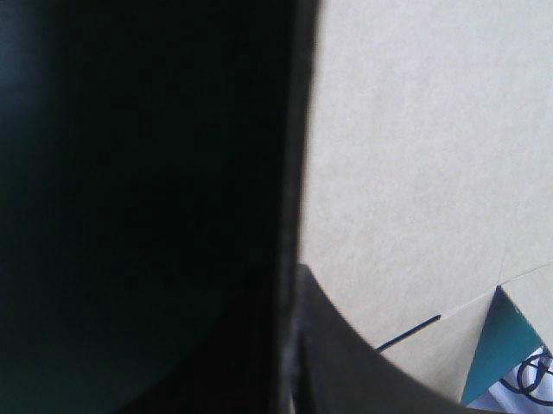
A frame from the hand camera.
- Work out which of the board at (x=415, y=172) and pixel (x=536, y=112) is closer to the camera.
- the board at (x=415, y=172)
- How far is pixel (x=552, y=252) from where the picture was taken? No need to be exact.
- around 33 cm
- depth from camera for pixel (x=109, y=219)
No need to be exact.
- around 12 cm
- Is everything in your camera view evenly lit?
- No, the left half is very dark while the right side is much brighter.
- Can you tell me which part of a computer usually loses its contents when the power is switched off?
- RAM
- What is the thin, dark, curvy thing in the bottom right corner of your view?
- It looks like a dark cable or cord.
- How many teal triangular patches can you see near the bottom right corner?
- One
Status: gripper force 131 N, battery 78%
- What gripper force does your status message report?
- 131 N
